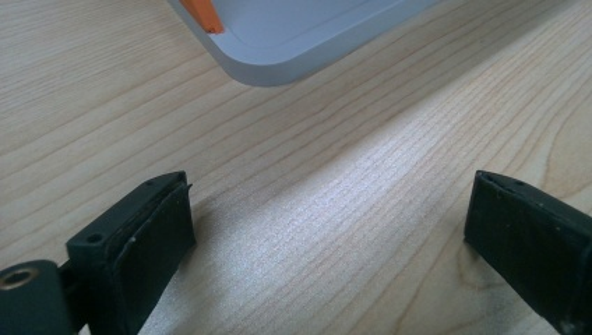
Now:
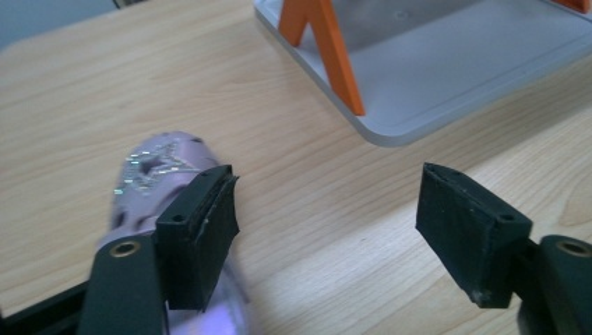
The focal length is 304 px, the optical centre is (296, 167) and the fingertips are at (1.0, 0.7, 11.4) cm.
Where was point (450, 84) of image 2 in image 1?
out of view
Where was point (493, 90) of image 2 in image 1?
out of view
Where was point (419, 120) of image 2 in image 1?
[316, 36]
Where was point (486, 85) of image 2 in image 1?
out of view
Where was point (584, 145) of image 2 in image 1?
[562, 67]
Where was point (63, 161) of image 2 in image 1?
out of view
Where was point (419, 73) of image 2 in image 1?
out of view
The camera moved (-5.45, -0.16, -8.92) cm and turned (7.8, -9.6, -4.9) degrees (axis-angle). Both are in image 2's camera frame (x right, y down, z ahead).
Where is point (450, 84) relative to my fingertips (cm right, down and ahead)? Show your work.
Match in image 1: out of view, so can't triangulate
Depth ≈ 23.7 cm
Right of the camera ≈ 12.1 cm
Down from the camera ≈ -6.6 cm
Offset = (right, down, depth) - fingertips = (12.1, -6.6, 23.7) - (1.0, 0.7, 11.4) = (11.1, -7.3, 12.3) cm
Is that point where the fingertips would close? no
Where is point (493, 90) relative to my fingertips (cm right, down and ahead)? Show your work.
Match in image 1: out of view, so can't triangulate
Depth ≈ 22.9 cm
Right of the camera ≈ 15.0 cm
Down from the camera ≈ -5.9 cm
Offset = (right, down, depth) - fingertips = (15.0, -5.9, 22.9) - (1.0, 0.7, 11.4) = (14.0, -6.6, 11.5) cm
Is that point where the fingertips would close? no
